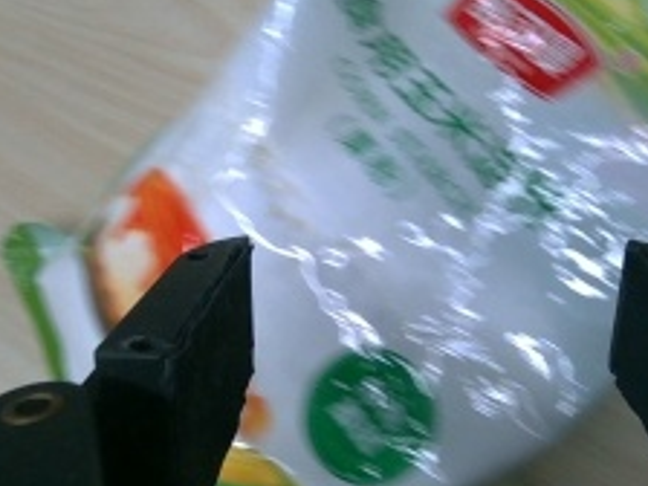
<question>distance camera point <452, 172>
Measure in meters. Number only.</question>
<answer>0.138</answer>
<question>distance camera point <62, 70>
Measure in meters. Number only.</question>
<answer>0.234</answer>
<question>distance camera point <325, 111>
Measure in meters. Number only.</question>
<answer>0.147</answer>
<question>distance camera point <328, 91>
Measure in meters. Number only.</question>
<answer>0.147</answer>
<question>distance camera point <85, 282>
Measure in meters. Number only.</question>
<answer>0.159</answer>
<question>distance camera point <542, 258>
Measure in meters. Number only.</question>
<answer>0.131</answer>
